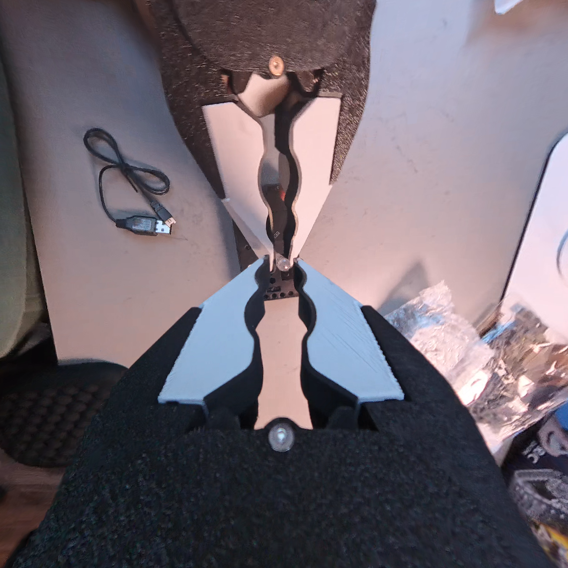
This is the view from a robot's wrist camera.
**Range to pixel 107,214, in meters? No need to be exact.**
0.22 meters

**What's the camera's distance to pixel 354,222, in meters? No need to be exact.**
0.24 meters

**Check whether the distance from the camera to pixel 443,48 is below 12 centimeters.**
no

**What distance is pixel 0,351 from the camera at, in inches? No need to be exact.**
8 inches

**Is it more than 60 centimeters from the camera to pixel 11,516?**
yes

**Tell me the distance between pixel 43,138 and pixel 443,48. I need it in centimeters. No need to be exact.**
35 centimeters

